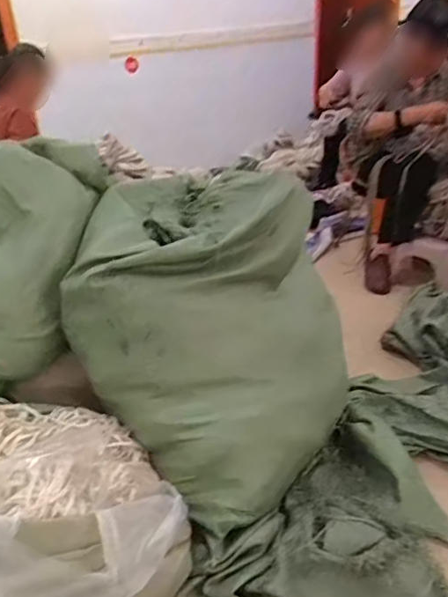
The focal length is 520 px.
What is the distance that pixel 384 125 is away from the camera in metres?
2.279

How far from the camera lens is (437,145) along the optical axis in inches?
78.01

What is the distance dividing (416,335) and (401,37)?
0.955 m

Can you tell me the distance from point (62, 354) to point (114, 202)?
14.62 inches

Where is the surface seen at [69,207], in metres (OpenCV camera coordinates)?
(-0.347, -0.200, 1.193)

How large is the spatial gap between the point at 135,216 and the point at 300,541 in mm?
769

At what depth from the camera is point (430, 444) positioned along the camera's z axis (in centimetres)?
121.6

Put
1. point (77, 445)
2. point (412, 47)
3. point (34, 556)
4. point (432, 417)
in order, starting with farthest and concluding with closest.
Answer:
point (412, 47), point (432, 417), point (77, 445), point (34, 556)

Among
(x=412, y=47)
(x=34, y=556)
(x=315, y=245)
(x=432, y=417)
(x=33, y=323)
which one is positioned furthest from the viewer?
(x=315, y=245)

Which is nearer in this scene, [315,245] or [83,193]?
[83,193]

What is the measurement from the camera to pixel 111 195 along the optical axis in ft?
4.025

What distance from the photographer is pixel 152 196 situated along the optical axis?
1.297m

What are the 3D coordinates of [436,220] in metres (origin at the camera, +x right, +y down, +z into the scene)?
(0.779, -0.274, 2.083)

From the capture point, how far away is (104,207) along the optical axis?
1.222 meters

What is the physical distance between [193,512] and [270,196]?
63.5cm

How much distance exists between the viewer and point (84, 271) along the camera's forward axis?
1036 mm

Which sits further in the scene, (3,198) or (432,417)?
(432,417)

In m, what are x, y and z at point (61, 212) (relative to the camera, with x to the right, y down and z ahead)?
(-0.365, -0.188, 1.185)

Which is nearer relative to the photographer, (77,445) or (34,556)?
(34,556)

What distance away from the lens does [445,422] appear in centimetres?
123.9

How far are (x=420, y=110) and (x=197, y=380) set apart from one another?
1530 mm

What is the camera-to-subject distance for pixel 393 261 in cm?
222.8

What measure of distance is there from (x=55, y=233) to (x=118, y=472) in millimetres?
568
